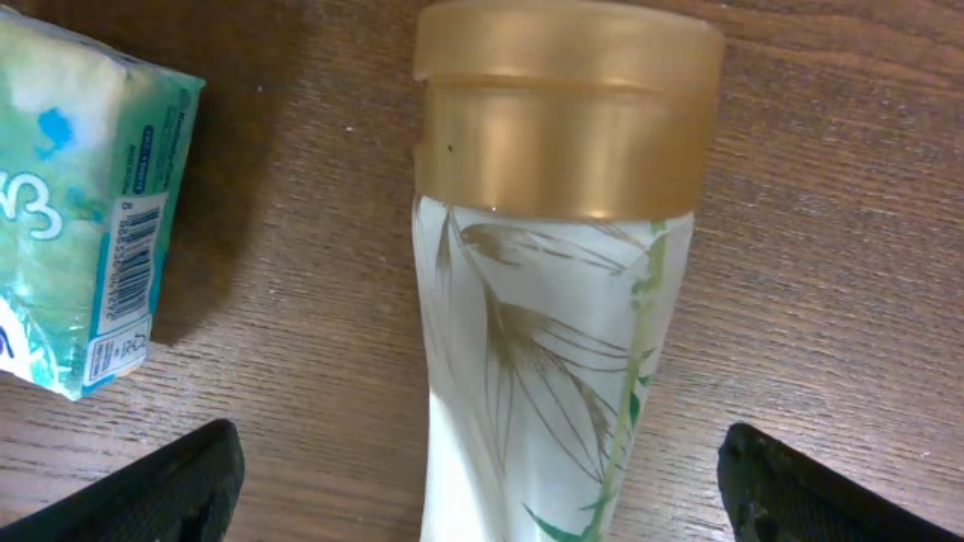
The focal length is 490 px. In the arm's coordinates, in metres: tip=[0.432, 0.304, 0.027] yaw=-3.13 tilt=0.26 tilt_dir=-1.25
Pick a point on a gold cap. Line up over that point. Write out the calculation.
Gold cap: at (574, 83)
Going straight down, the gripper lands at: (476, 449)
Gap right in the picture ≈ 0.016 m
Gap up in the picture ≈ 0.068 m
Picture right, in the arm's axes = (cos(yaw), sin(yaw)) = (cos(-3.13), sin(-3.13)) = (-1.000, -0.012)
Picture up, in the arm's axes = (-sin(yaw), cos(yaw)) = (0.012, -1.000)
Move = gap right · picture right + gap up · picture up = 0.016 · (-1.000, -0.012) + 0.068 · (0.012, -1.000) = (-0.015, -0.068) m
Target = tip + move = (0.432, 0.304) + (-0.015, -0.068) = (0.417, 0.236) m
Distance to move = √((-0.015)² + (-0.068)²) = 0.070 m
Already lined up (within 0.02 m)? 0.070 ≥ 0.02, so no
